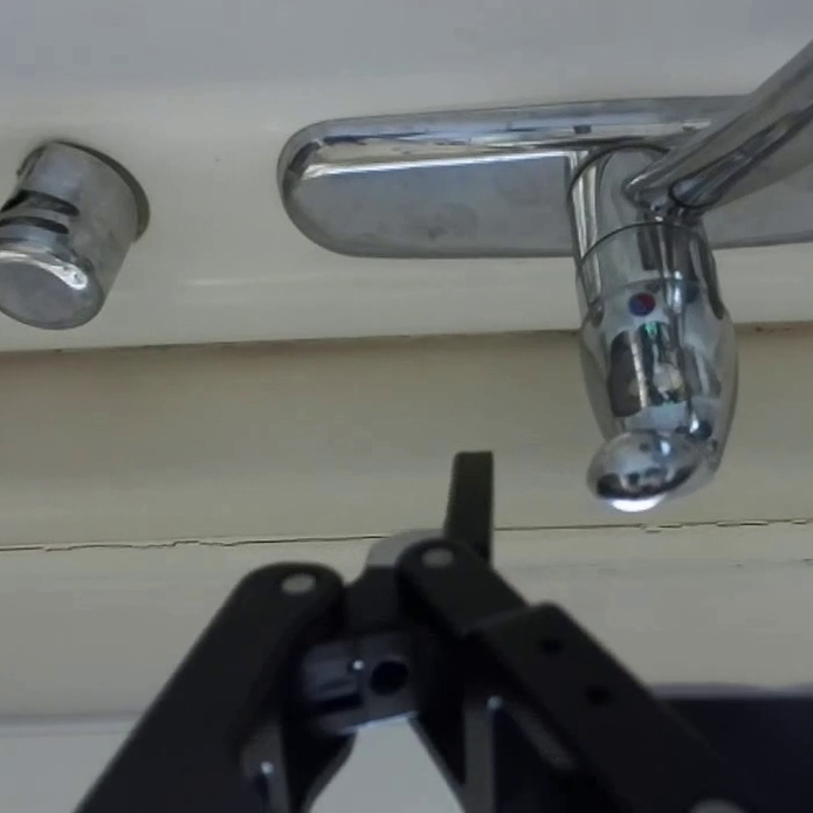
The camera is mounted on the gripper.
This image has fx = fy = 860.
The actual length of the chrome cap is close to 6.6 centimetres.
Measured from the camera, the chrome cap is 28.3 centimetres away.
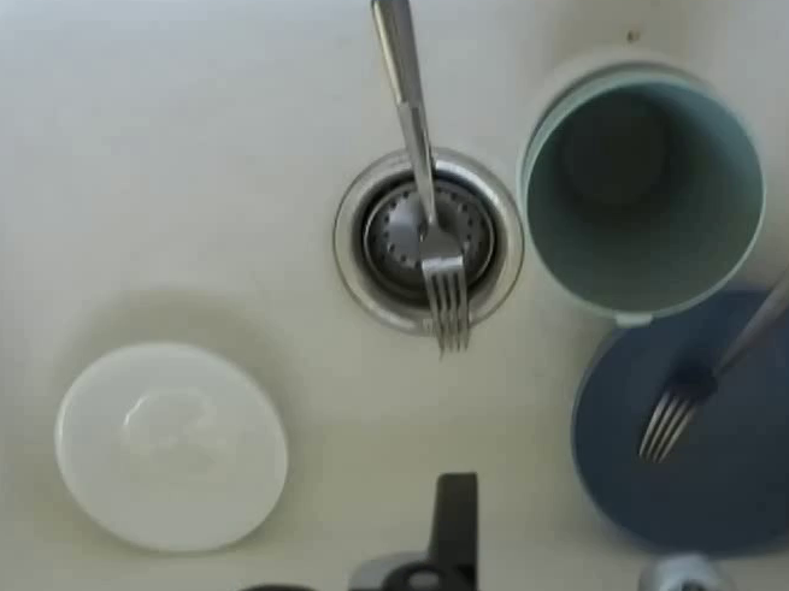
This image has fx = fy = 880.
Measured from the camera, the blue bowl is 51.8 centimetres away.
